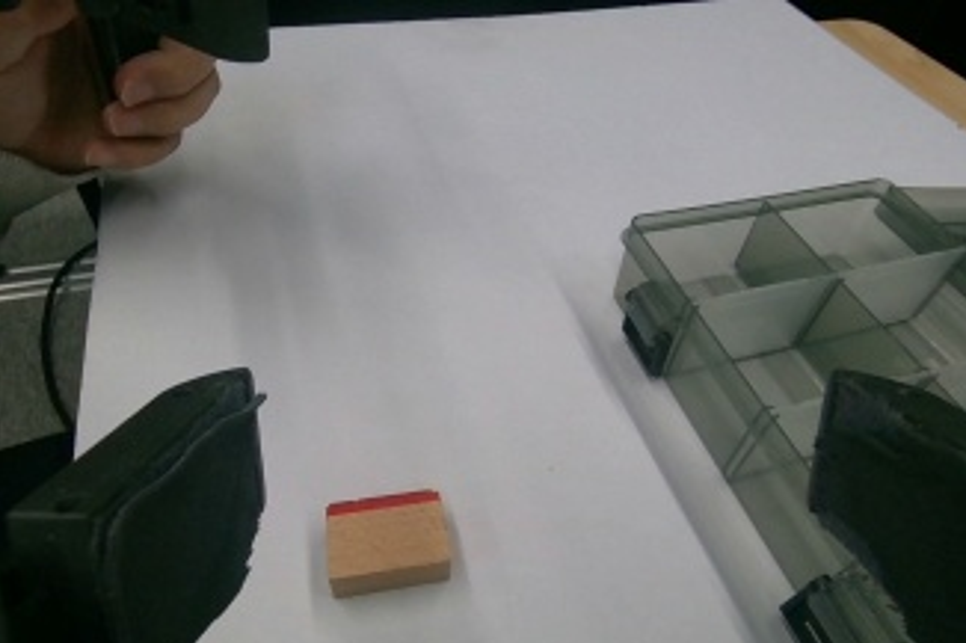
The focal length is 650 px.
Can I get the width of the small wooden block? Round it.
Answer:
About 3 centimetres.
